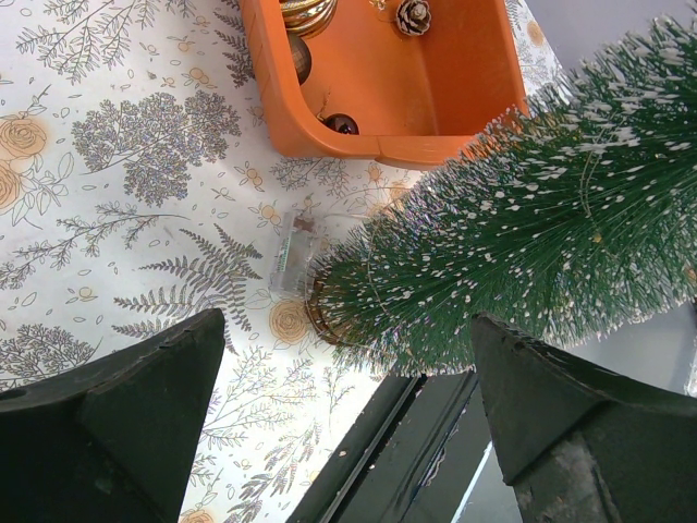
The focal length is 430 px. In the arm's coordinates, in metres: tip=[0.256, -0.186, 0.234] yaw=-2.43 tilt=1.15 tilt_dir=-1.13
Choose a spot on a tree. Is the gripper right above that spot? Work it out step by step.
Tree: pixel (558, 229)
Where the gripper would land: (198, 338)
Offset right in the picture ≈ 0.068 m
Offset up in the picture ≈ 0.035 m
Picture right, in the arm's axes = (cos(yaw), sin(yaw)) = (cos(-2.43), sin(-2.43)) = (-0.757, -0.653)
Picture up, in the arm's axes = (-sin(yaw), cos(yaw)) = (0.653, -0.757)
Move = offset right · picture right + offset up · picture up = 0.068 · (-0.757, -0.653) + 0.035 · (0.653, -0.757) = (-0.029, -0.071) m
Goal = tip + move = (0.256, -0.186) + (-0.029, -0.071) = (0.227, -0.257) m
Distance to move = √((-0.029)² + (-0.071)²) = 0.077 m
Lined up (within 0.02 m)? 0.077 ≥ 0.02, so no
